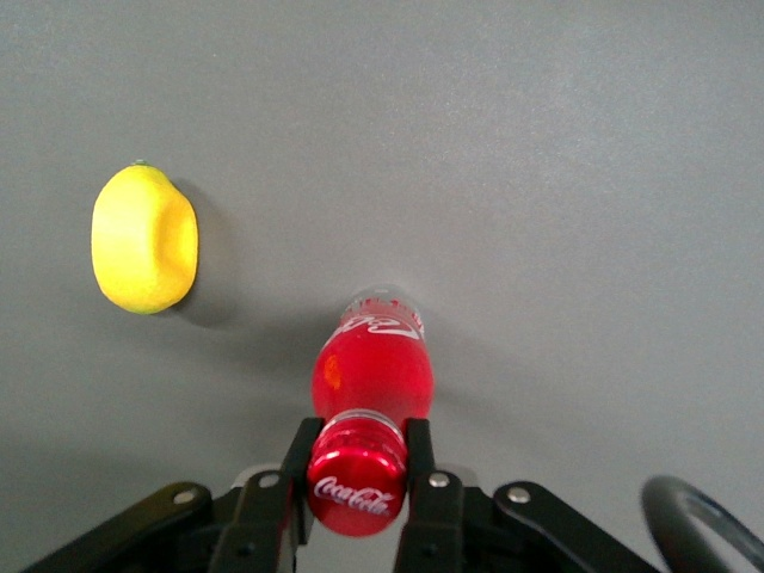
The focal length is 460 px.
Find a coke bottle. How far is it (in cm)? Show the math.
Pixel: (373, 375)
Endpoints: (315, 408), (427, 413)
Span in the image = √((427 − 315)² + (413 − 408)²) = 112 px
Actual span ≈ 3.9 cm
Depth = focal length × actual span / span in the image = 460 × 3.9 / 112 = 16.0 cm
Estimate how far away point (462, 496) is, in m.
0.103
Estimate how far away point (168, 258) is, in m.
0.255
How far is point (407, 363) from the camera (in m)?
0.167
